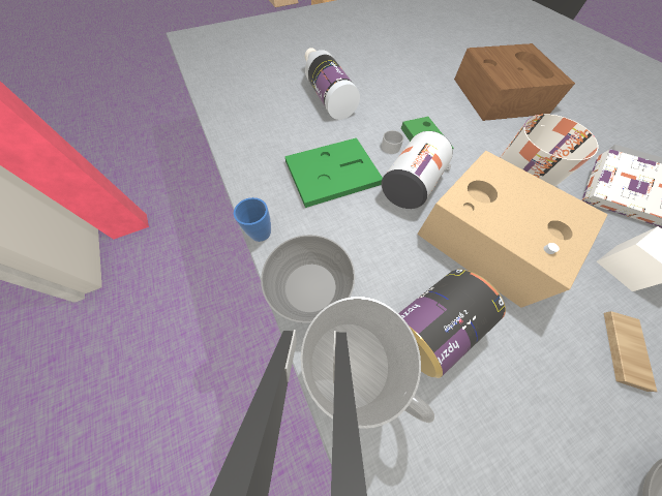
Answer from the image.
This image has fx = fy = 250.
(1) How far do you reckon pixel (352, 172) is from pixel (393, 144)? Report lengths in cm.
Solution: 9.7
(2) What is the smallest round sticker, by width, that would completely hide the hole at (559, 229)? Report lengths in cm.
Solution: 2.8
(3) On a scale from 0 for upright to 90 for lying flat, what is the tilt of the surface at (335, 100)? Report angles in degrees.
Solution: 1
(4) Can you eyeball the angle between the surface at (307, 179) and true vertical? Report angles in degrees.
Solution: 90
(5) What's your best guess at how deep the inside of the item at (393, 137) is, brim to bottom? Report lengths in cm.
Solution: 2.1
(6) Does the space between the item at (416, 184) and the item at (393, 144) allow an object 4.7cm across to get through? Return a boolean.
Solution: false
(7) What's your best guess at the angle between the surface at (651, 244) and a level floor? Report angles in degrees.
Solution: 0
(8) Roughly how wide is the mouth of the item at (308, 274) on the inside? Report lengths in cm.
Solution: 11.0
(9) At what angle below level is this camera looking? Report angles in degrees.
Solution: 62
